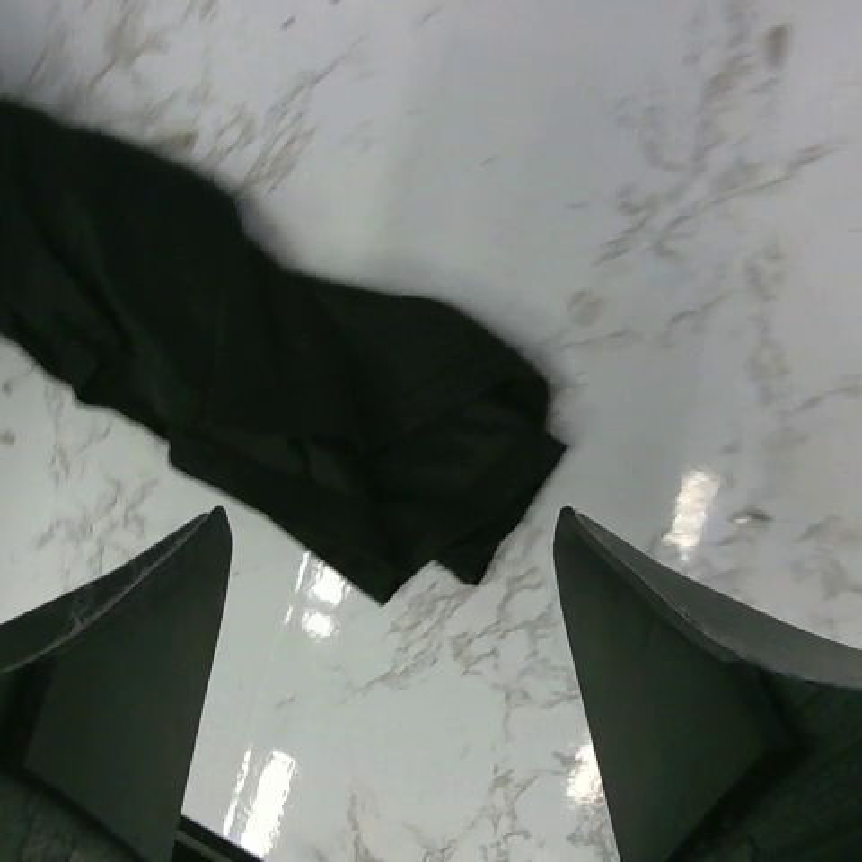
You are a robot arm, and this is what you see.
Operator: Along the approach axis only, how far from the fingertips to the cloth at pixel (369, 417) in mm? Answer in a sentence.
Robot: That'd be 104 mm.
Operator: How much lateral travel brings the tool tip in line with the cloth in mm? Tell me briefly.
Robot: Best guess: 9 mm left.
